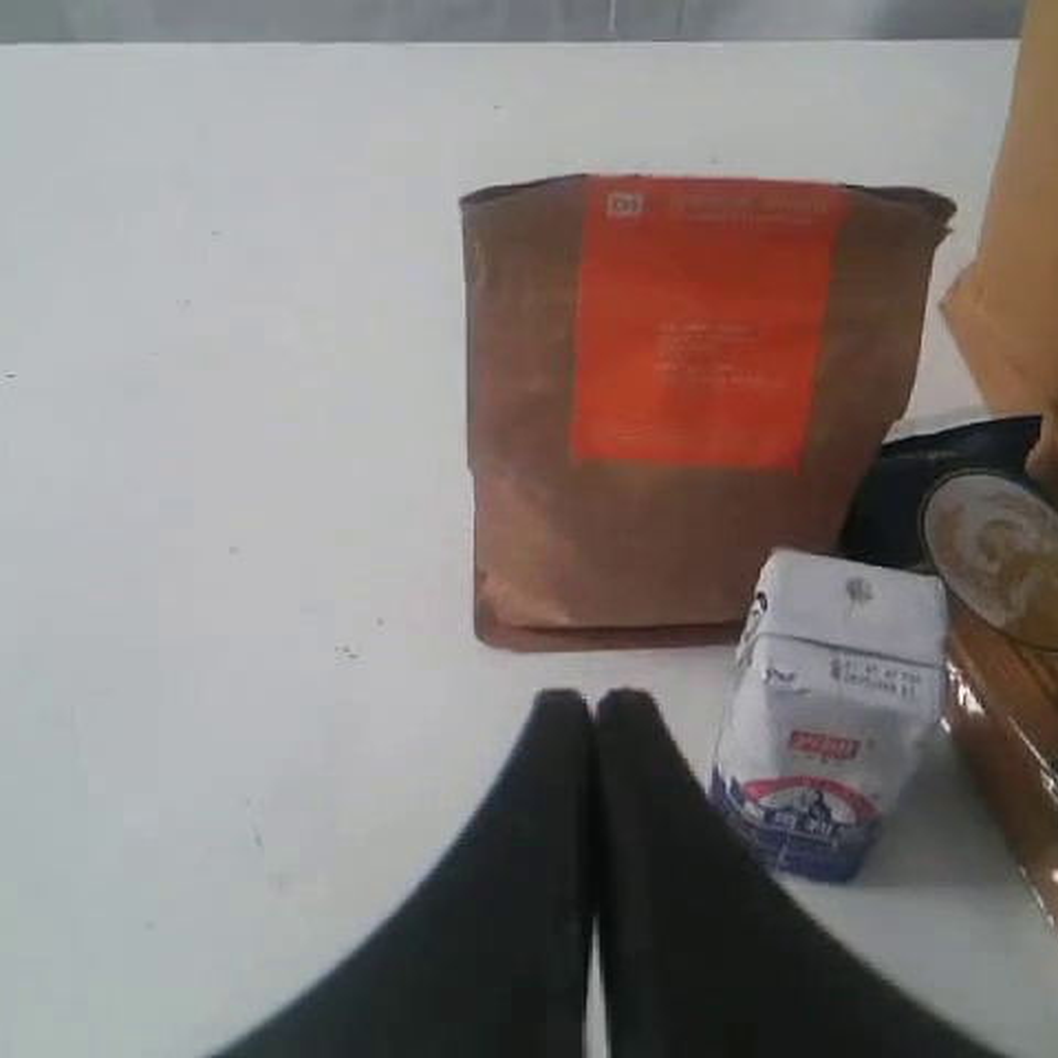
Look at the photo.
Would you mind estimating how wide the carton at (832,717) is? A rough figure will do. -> About 5 cm.
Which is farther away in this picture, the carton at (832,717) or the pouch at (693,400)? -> The pouch.
